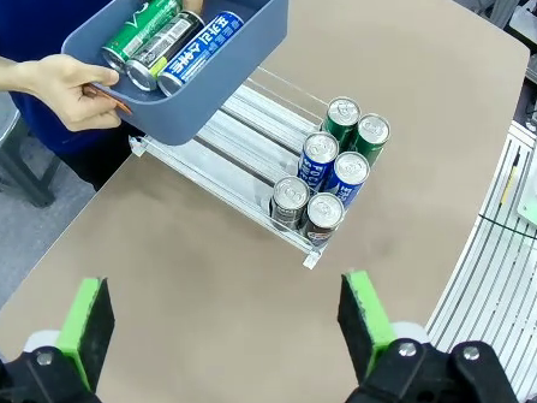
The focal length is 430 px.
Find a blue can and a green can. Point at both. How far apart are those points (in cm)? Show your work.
Blue can: at (348, 175), depth: about 59.2 cm
Green can: at (373, 135), depth: about 61.9 cm
Gap in the image plane: about 7.3 cm
Depth gap = 61.9 - 59.2 = 2.7 cm
Straight-line distance = sqrt(gap in the image plane^2 + depth gap^2) = sqrt(7.3^2 + 2.7^2) = 7.8 cm
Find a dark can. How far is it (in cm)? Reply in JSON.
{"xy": [145, 65], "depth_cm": 52.2}
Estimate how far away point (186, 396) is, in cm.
58.9
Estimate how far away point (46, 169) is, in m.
1.70
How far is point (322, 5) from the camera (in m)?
0.93
